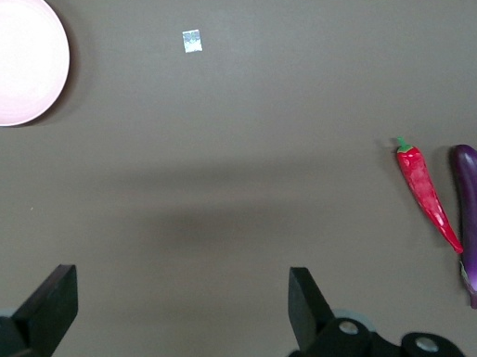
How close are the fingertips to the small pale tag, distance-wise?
roughly 0.405 metres

